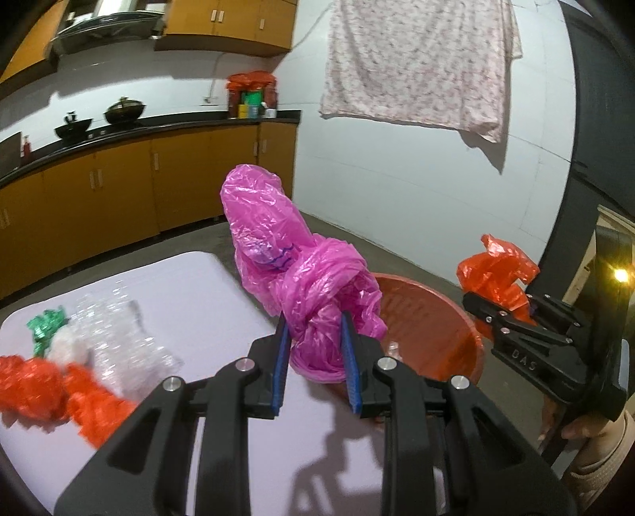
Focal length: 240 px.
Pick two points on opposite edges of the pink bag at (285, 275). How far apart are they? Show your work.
True size ≈ 5.6 cm
Endpoints: (254, 295), (342, 241)
Size in pixels = √((342 - 254)² + (295 - 241)²) = 103 px
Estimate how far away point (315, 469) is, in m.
0.153
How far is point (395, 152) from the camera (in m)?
1.312
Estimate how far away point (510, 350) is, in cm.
10.7
